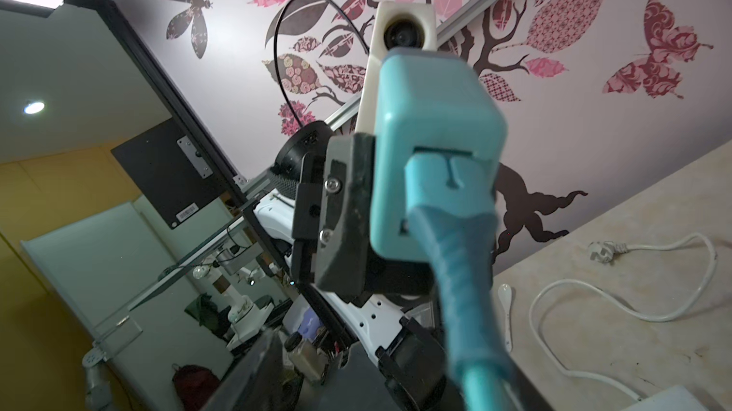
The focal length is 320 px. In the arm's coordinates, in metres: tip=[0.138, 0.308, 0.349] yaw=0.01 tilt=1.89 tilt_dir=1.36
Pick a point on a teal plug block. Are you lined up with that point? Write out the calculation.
Teal plug block: pixel (439, 112)
Where the gripper would land if lowered vertically: below the picture
Error right in the picture ≈ 0.045 m
Error up in the picture ≈ -0.024 m (as if seen from straight overhead; perspective puts the point's pixel above the landing spot)
Picture right, in the arm's axes = (cos(yaw), sin(yaw)) = (cos(0.01), sin(0.01)) = (1.000, 0.010)
Picture up, in the arm's axes = (-sin(yaw), cos(yaw)) = (-0.010, 1.000)
Move = error right × picture right + error up × picture up = 0.045 × (1.000, 0.010) + (-0.024) × (-0.010, 1.000) = (0.045, -0.024) m
Target = tip + move = (0.138, 0.308) + (0.045, -0.024) = (0.183, 0.284) m
Distance to move = √(0.045² + (-0.024)²) = 0.051 m
Lined up (within 0.02 m)? 0.051 ≥ 0.02, so no
